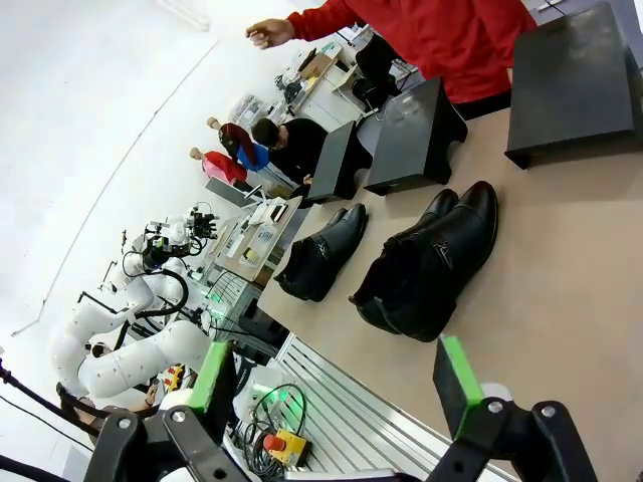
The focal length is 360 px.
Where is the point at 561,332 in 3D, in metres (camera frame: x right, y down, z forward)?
(0.261, 0.093, 0.332)

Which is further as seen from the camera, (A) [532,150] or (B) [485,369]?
(A) [532,150]

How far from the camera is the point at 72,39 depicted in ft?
11.368

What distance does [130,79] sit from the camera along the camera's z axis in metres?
3.956

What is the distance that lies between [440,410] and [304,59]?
15.674 feet

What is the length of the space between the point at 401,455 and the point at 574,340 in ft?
1.303

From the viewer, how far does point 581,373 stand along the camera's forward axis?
0.285 metres

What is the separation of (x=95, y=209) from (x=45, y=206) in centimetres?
70.9

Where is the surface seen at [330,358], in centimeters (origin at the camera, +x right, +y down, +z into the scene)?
(1.5, 21.6, 68.9)

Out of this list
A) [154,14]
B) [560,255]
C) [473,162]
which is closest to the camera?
[560,255]

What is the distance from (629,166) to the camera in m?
0.332

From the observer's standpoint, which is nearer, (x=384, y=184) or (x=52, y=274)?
(x=384, y=184)

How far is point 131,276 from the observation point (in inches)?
43.66

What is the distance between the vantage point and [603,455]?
215mm

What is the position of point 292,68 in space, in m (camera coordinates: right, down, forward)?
(-0.405, -2.462, 4.581)

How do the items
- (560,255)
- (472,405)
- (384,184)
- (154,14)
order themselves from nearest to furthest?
(472,405) → (560,255) → (384,184) → (154,14)

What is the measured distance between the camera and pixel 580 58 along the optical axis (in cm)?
36.7

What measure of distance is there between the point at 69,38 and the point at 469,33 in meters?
5.171

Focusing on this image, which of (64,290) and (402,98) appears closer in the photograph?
(402,98)

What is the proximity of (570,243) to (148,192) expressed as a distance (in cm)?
468.1

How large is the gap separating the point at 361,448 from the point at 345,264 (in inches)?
16.63

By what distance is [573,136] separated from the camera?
14.46 inches

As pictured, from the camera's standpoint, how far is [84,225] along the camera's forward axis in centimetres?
389.2
